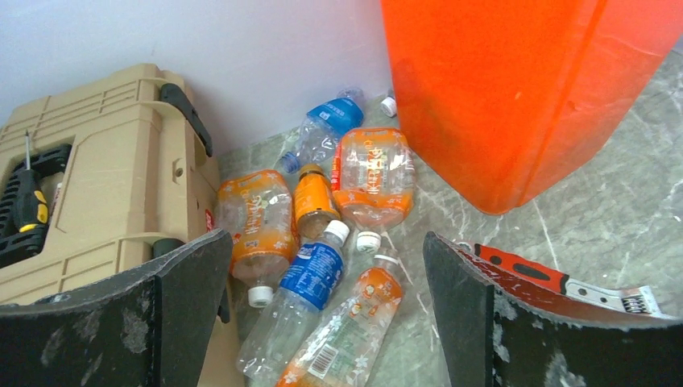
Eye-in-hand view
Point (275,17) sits 520 mm from the camera.
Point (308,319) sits 397 mm from the camera.
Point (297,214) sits 481 mm from the camera.
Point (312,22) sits 542 mm from the camera.
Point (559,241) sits 441 mm from the camera.
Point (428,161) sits 545 mm from the camera.
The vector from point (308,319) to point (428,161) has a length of 302 mm.
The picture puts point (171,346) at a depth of 97 mm.
